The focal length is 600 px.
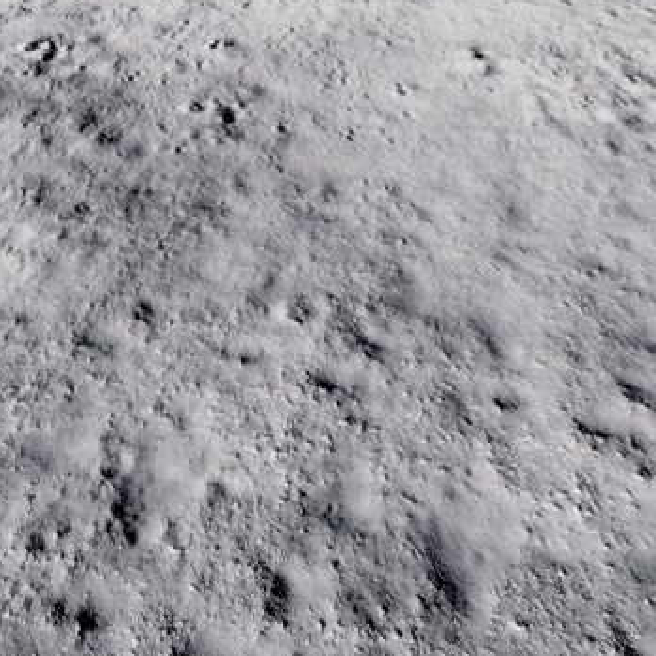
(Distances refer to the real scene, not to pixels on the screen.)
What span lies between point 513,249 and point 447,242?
4.38 feet

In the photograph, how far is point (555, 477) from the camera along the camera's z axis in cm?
782

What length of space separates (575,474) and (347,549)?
3.18 meters

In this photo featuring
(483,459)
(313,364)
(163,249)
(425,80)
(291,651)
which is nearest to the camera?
(291,651)

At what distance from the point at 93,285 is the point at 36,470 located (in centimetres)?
393

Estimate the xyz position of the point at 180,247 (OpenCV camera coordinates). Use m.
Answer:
(-2.81, -1.61, 12.41)

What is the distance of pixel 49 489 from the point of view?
28.3ft

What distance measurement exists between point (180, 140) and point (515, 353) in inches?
407

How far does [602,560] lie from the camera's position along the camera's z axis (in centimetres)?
692

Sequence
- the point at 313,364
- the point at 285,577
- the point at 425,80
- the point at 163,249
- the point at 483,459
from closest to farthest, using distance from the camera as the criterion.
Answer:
the point at 285,577
the point at 483,459
the point at 313,364
the point at 163,249
the point at 425,80

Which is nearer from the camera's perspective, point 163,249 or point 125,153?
point 163,249

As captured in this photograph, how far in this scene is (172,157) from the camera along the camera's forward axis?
49.2ft

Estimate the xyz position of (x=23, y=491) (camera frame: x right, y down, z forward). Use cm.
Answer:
(-389, 211, 866)

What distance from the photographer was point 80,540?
26.2 feet

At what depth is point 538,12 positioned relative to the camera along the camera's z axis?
20.8 metres

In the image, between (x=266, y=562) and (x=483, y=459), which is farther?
(x=483, y=459)

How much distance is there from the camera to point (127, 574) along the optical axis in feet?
24.8

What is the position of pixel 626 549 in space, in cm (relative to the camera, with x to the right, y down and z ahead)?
(365, 269, 697)

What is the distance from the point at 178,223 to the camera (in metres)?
13.0

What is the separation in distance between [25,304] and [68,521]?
15.7 ft

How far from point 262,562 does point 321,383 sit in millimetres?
2860

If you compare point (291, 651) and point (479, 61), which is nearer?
point (291, 651)

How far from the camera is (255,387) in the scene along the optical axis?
376 inches
